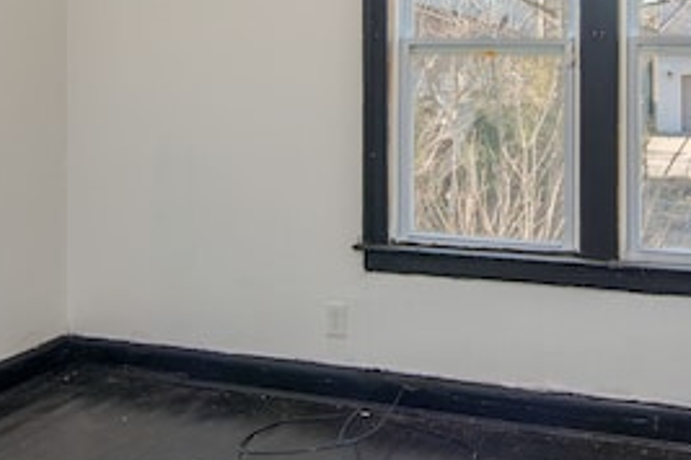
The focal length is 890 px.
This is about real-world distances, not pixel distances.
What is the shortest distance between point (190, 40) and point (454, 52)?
1090mm

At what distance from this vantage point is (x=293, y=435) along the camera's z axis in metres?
3.28

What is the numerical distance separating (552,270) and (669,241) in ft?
1.37

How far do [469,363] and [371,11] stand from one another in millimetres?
1348

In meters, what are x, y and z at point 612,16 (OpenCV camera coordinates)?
(0.91, -0.73, 2.90)

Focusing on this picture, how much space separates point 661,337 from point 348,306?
1.18m

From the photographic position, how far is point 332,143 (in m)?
3.42

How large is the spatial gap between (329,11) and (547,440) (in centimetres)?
175

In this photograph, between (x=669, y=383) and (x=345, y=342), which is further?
(x=345, y=342)

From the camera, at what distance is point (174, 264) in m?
3.78

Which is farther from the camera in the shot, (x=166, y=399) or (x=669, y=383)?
(x=166, y=399)

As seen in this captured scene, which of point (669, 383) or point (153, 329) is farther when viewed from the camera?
point (153, 329)

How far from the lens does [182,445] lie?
3235 mm

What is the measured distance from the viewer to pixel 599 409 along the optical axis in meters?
3.07

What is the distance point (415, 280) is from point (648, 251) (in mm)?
866

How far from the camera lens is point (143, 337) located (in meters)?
3.91

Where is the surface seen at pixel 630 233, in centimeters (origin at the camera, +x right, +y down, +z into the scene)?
(100, 2, 302)

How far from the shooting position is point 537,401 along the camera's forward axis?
318 cm

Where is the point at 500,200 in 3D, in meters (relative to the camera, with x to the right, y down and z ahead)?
(0.57, -0.11, 3.22)

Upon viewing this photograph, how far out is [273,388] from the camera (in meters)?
3.66

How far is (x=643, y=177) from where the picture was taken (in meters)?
2.98
